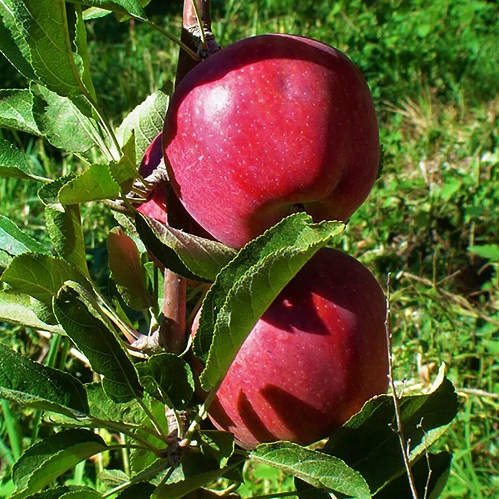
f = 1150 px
Along the camera's viewing axis, the green leaf located at column 254, row 288 is 39 cm out.
A gripper closing on the red apple located at column 271, row 136 needs an opening of about 8 cm.
